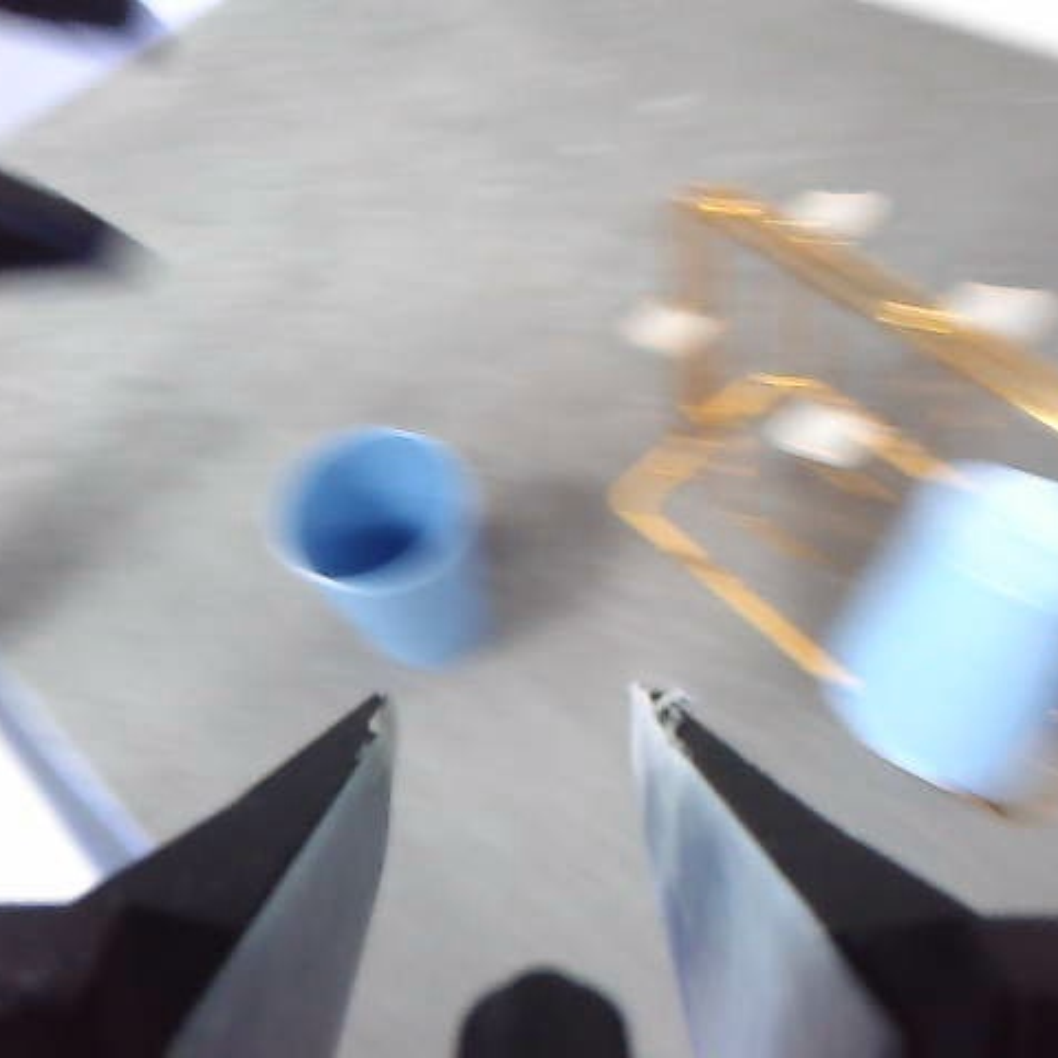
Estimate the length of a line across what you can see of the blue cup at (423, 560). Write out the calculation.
True span ≈ 12.3 cm
Endpoints: (315, 452), (488, 625)
Span in pixels = √((488 − 315)² + (625 − 452)²) = 245 px
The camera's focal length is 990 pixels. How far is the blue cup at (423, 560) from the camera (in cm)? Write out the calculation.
Depth = focal length × true span ÷ span in pixels = 990 × 12.3 ÷ 245 = 49.7 cm
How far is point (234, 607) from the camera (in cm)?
53.2
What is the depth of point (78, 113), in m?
0.806
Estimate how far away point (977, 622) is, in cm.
33.7
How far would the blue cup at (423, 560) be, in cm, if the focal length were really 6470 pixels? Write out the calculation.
Depth = focal length × true span ÷ span in pixels = 6470 × 12.3 ÷ 245 = 324.8 cm
